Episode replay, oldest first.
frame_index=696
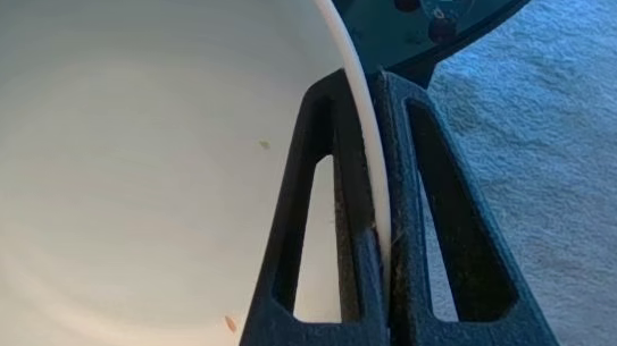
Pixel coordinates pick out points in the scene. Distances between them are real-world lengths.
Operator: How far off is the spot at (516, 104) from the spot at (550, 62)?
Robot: 0.111 m
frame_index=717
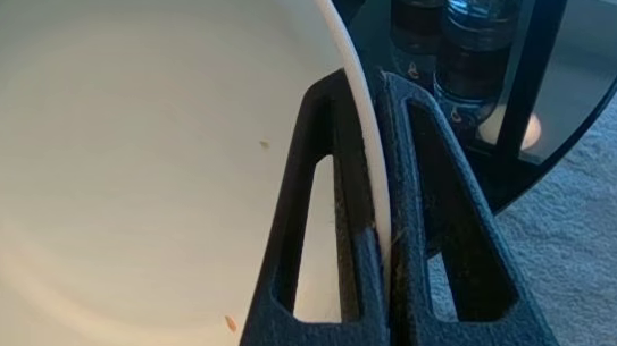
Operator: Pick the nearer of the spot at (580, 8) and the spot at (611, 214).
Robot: The spot at (580, 8)
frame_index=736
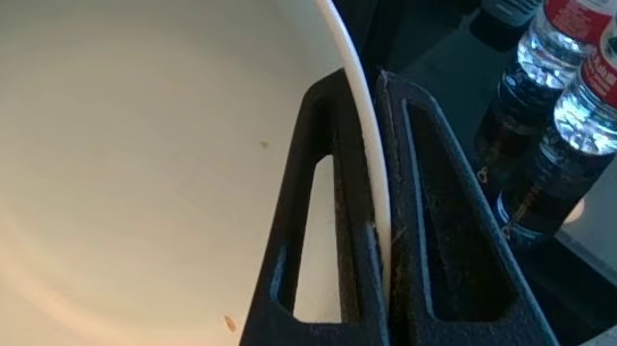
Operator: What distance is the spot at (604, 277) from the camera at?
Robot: 0.537 m
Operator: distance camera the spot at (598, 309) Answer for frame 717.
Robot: 0.880 m
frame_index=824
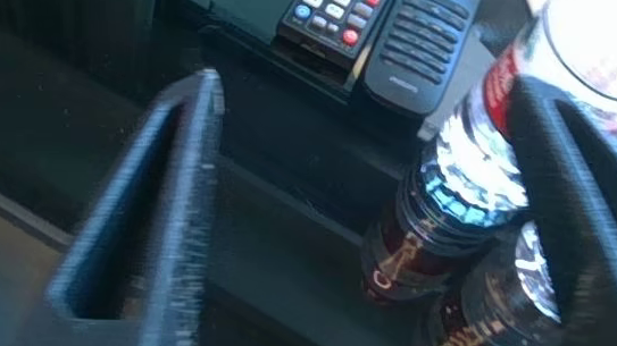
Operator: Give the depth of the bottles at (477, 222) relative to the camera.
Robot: 0.379 m
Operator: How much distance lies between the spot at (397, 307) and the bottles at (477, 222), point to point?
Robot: 0.061 m
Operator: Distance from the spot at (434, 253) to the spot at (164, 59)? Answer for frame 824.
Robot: 0.177 m
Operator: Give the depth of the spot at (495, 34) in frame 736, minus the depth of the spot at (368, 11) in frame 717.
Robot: 0.102 m
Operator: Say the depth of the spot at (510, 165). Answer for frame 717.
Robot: 0.457 m
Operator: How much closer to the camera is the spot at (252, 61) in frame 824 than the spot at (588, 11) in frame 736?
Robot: 0.149 m
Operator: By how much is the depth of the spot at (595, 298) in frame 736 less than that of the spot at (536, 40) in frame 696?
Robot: 0.645 m
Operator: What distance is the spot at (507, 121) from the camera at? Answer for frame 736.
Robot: 0.613 m
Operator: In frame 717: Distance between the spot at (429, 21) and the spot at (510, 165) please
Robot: 0.153 m
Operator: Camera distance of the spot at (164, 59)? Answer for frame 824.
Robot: 0.395 m
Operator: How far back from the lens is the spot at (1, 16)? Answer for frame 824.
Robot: 0.384 m
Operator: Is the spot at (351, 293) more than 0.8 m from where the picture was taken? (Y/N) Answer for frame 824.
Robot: N
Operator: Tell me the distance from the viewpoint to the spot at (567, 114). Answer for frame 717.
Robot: 0.484 m
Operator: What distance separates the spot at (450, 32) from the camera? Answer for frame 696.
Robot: 0.539 m
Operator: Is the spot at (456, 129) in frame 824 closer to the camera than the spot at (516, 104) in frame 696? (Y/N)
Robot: Y
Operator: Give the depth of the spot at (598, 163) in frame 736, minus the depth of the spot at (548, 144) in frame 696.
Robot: -0.449 m
